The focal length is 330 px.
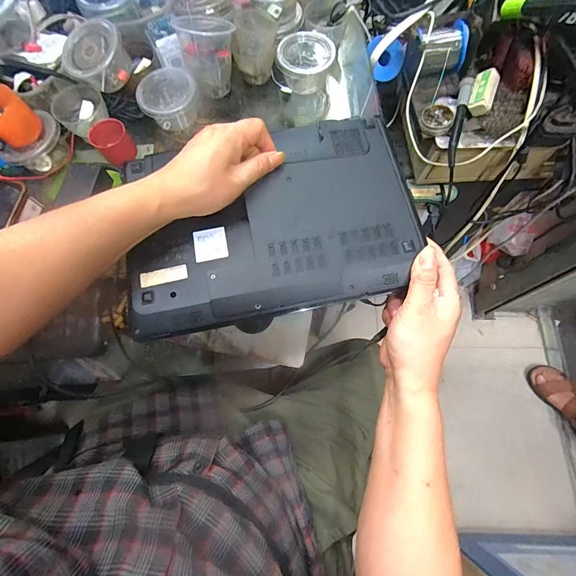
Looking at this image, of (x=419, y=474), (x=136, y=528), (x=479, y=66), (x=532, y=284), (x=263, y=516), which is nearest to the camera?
(x=136, y=528)

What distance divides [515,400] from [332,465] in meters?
0.949

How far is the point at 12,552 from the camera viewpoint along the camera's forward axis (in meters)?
0.210

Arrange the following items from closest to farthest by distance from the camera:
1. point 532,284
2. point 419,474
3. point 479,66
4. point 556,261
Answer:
point 419,474, point 479,66, point 556,261, point 532,284

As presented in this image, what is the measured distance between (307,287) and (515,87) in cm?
45.6

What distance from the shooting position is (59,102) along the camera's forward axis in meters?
0.434

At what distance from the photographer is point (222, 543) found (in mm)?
299

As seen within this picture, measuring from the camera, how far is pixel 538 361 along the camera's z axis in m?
1.145

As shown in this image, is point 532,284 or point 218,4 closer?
point 218,4

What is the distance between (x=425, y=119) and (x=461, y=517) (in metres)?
1.157

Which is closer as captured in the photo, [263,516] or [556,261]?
[263,516]

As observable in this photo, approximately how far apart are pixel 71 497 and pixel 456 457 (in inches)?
44.62

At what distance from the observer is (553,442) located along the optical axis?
3.540ft

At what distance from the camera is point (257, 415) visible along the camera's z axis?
561 mm

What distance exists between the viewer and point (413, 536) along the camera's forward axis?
306mm

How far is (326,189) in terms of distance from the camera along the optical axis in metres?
0.372

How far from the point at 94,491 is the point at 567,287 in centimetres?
125.0

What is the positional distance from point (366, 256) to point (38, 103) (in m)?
0.461

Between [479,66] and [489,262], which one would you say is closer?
[479,66]

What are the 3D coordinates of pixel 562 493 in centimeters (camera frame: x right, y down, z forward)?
(87.0, 65.1, 104.2)

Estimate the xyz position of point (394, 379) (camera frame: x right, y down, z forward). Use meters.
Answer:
(0.111, 0.095, 0.343)

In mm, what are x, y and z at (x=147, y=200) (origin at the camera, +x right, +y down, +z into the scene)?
(-130, -81, 305)

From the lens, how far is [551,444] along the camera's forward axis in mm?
1078
